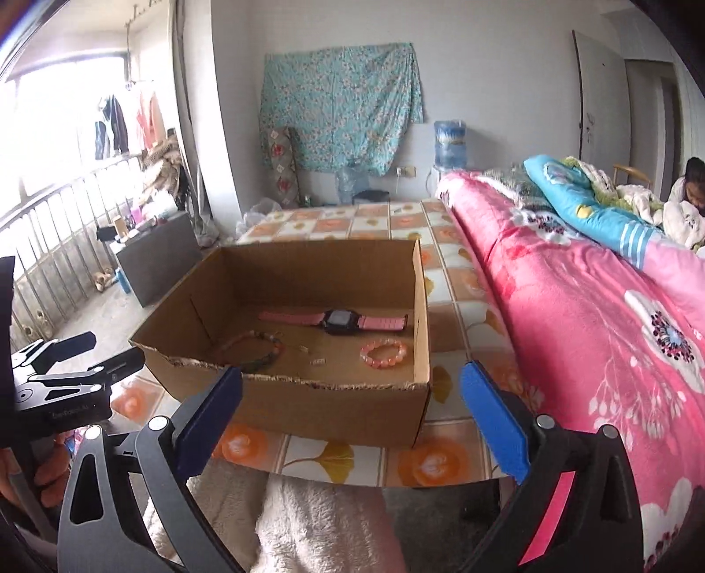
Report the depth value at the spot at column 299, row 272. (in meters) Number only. 0.392
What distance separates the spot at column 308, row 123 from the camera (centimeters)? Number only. 194.0
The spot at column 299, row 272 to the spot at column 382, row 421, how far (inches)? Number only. 10.1
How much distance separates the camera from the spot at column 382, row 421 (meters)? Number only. 0.194
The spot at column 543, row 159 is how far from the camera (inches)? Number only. 25.0
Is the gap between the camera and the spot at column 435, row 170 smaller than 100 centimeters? no
